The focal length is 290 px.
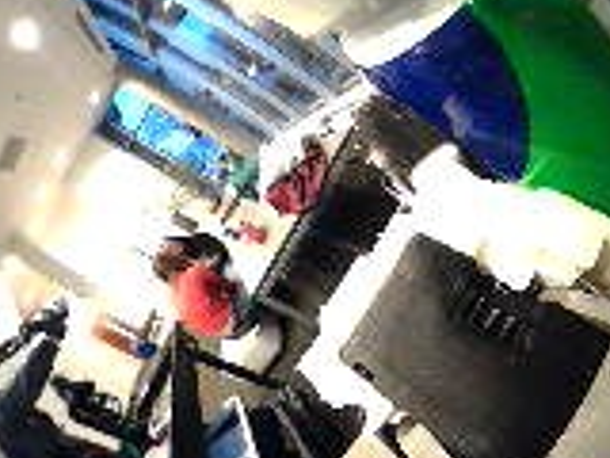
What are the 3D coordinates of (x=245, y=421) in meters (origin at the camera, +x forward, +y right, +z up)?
(0.795, -0.180, -0.608)

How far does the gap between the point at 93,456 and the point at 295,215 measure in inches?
49.82

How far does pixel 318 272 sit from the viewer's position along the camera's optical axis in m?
2.202

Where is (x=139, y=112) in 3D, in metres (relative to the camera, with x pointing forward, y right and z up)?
(5.381, -3.501, 2.517)

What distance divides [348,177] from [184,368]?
2.167 m

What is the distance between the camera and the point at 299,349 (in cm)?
184.7

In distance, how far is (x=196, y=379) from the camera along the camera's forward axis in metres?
0.924

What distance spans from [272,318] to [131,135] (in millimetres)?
5478

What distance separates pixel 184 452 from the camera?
0.550 meters

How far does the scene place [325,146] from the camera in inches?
60.48

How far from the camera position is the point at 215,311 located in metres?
1.775

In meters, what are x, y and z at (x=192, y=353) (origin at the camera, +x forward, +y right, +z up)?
(1.105, -0.469, -0.522)

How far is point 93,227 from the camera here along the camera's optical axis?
16.628ft

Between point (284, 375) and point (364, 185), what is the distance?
1576mm

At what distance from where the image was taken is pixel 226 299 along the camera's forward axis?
73.07 inches

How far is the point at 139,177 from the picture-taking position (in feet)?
17.904
